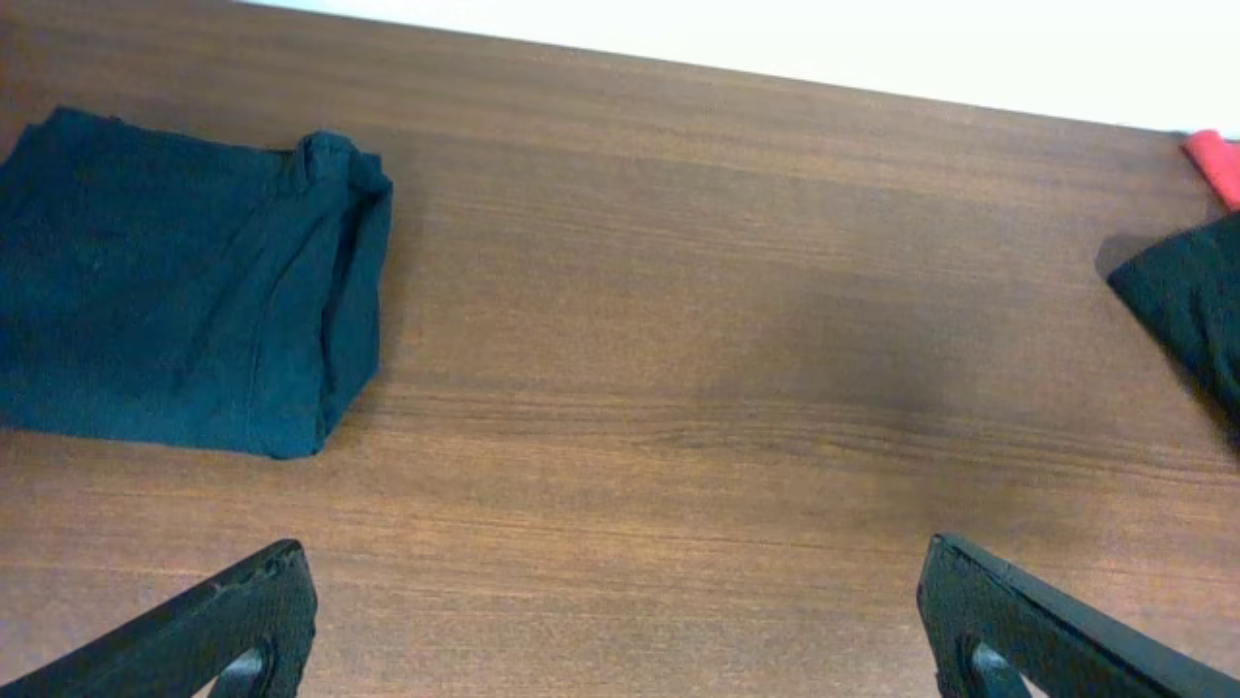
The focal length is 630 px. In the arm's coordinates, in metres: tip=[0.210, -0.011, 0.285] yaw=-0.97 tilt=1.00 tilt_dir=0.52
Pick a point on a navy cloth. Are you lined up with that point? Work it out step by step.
Navy cloth: pixel (196, 249)
Going straight down, the gripper lands at: (547, 680)
Gap right in the picture ≈ -0.246 m
Gap up in the picture ≈ 0.240 m
Picture right, in the arm's axes = (cos(yaw), sin(yaw)) = (cos(-0.97), sin(-0.97)) = (0.565, -0.825)
Picture up, in the arm's axes = (-sin(yaw), cos(yaw)) = (0.825, 0.565)
Move = gap right * picture right + gap up * picture up = -0.246 * (0.565, -0.825) + 0.240 * (0.825, 0.565) = (0.059, 0.339) m
New position = tip + move = (0.210, -0.011) + (0.059, 0.339) = (0.269, 0.328) m
Distance to move = sqrt(0.059^2 + 0.339^2) = 0.344 m
Lined up (within 0.02 m)? 0.344 >= 0.02, so no
